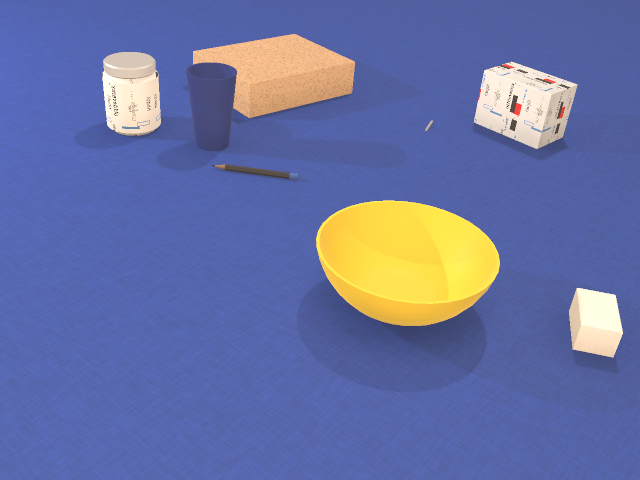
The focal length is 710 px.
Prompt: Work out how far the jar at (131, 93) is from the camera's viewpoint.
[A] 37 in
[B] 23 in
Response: A

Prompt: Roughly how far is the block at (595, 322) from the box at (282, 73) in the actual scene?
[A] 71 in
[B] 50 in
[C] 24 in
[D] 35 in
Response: C

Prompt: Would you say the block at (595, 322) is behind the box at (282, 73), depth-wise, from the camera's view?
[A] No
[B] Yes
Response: A

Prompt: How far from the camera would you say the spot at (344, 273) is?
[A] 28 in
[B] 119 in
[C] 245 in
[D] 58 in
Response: A

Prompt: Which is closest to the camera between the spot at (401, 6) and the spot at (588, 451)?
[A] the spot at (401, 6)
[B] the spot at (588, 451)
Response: B

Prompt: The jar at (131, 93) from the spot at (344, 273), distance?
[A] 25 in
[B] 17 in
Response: B

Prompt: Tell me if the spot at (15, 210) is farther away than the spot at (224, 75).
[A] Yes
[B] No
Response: B

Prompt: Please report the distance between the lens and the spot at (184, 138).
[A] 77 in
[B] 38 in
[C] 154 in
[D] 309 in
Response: B

